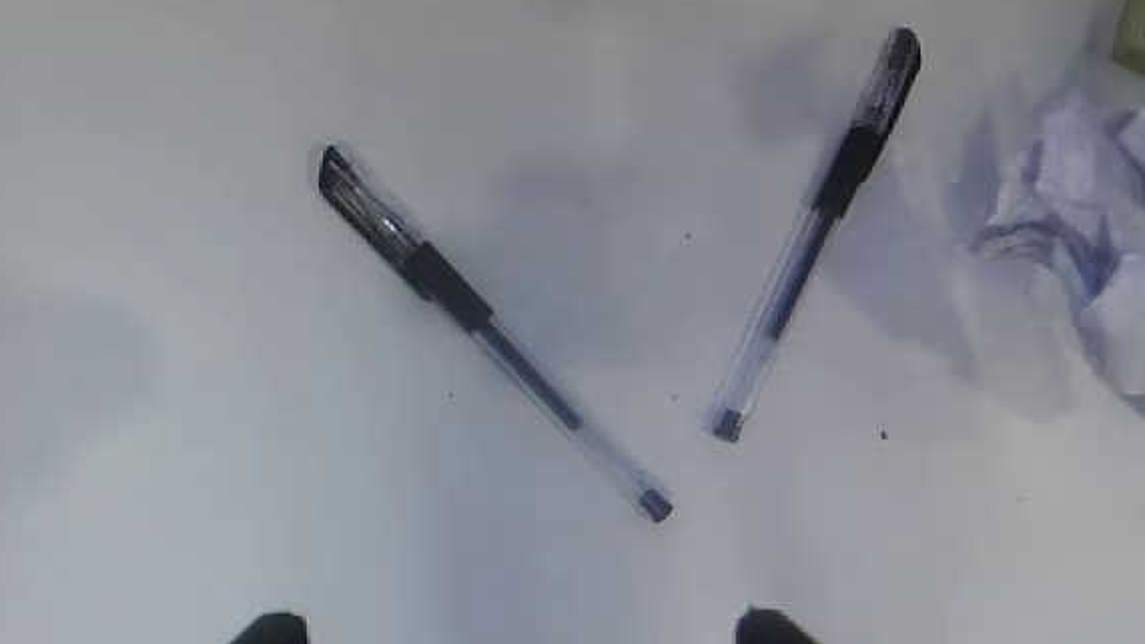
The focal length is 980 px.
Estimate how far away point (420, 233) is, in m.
0.302
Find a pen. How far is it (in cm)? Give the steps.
Position in the image: (357, 195)
Edge pixels: (322, 159), (668, 514)
Apparent span = sqrt((668 - 322)**2 + (514 - 159)**2) = 496 px
Physical span ~ 15.1 cm
Distance = focal length * physical span / apparent span = 980 * 15.1 / 496 = 29.8 cm
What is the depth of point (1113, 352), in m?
0.304
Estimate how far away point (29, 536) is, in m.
0.280
